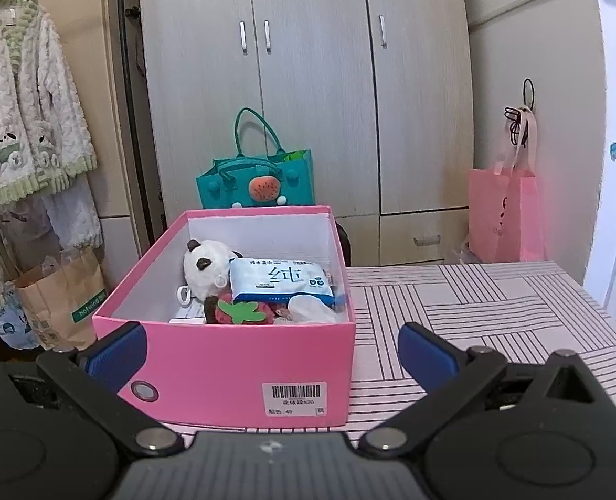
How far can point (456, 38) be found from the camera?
3.585 ft

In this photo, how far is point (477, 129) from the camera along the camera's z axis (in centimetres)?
122.3

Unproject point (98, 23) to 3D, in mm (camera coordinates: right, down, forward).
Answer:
(-700, -776, 1031)

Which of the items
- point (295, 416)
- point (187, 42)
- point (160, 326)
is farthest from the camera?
point (187, 42)

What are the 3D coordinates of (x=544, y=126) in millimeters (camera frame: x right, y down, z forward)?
(598, -295, 810)

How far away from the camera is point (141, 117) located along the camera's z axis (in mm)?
1179

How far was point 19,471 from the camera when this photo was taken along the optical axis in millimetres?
41

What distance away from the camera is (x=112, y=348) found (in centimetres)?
10.3

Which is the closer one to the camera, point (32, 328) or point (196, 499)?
point (196, 499)

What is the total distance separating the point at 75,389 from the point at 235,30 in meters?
1.201

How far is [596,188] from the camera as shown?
63.5cm

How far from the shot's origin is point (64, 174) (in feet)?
3.513

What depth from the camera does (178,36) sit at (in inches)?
40.24

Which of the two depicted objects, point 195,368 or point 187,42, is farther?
point 187,42

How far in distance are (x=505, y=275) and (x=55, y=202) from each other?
4.438 feet

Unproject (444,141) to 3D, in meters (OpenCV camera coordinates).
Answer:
(0.465, -0.358, 1.225)

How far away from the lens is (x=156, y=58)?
1041 mm

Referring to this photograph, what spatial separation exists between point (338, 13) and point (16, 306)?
1442 mm

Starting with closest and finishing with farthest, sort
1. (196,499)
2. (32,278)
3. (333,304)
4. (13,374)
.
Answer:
1. (196,499)
2. (13,374)
3. (333,304)
4. (32,278)

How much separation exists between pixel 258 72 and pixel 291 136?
224 millimetres

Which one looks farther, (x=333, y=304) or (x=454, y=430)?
(x=333, y=304)

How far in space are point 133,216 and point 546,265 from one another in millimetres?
1316

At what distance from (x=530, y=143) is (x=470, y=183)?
0.886 feet
